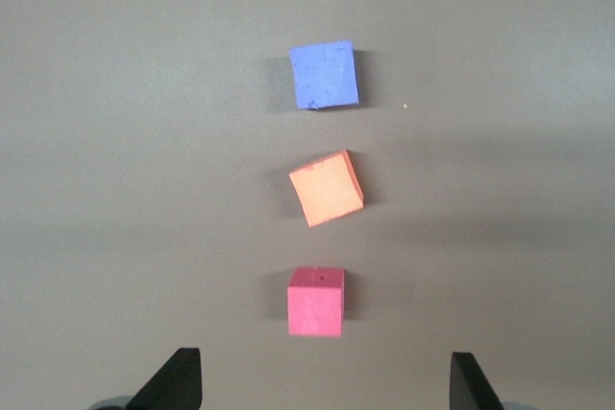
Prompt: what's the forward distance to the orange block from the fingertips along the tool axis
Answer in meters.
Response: 0.295

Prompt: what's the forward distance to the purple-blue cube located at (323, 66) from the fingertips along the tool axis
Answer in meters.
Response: 0.266

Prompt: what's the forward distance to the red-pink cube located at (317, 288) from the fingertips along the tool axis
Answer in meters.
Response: 0.308

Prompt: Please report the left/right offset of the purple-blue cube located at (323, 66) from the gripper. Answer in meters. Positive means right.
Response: -0.019

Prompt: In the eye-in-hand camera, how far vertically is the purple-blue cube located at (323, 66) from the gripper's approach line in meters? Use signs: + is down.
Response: -0.186

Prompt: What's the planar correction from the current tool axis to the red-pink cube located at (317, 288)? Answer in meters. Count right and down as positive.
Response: -0.030, 0.046

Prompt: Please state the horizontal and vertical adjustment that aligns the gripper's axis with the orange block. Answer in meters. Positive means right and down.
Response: -0.019, -0.070

